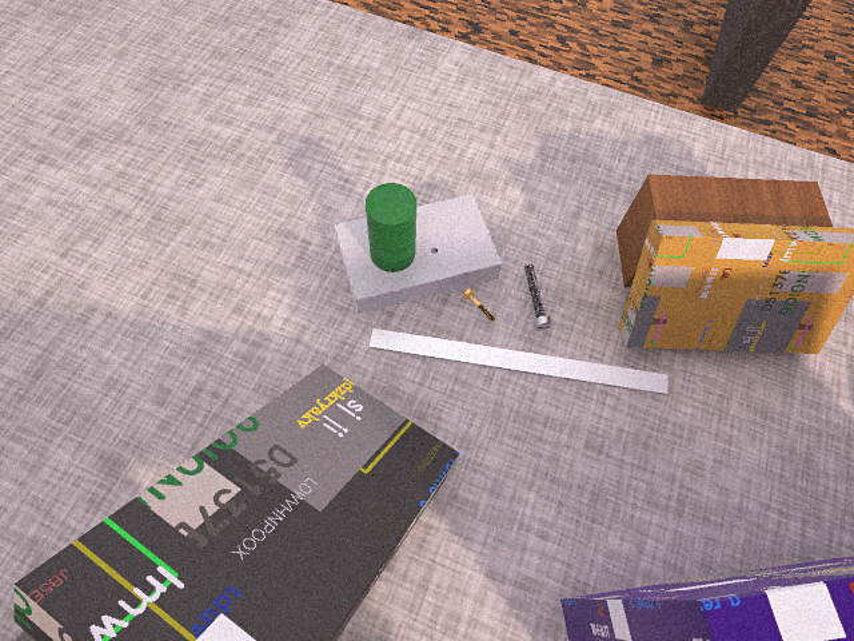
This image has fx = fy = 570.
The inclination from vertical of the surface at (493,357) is 90 degrees.
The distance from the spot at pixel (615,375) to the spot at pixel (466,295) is 10 cm.
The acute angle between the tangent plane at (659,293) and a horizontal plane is 62 degrees.
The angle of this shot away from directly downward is 26 degrees.
